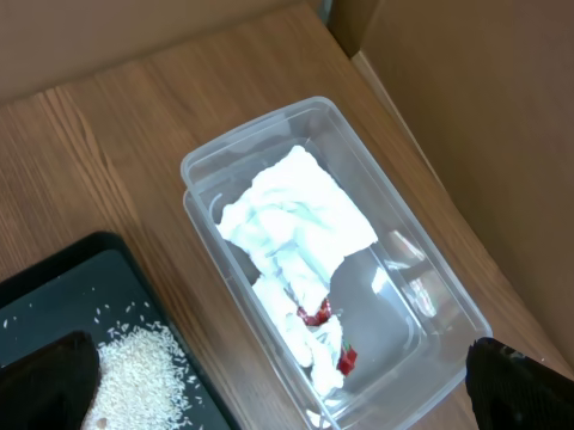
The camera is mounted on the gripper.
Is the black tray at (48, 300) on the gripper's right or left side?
Relative to the end effector, the black tray falls on the left.
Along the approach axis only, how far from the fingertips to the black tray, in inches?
Moving straight along its axis, the tool tip reaches the level of the black tray after 9.7 inches.
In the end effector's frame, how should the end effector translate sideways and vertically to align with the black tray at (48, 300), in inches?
The in-plane displacement from the gripper axis to the black tray at (48, 300) amounts to 9.6 inches to the left and 7.1 inches down.
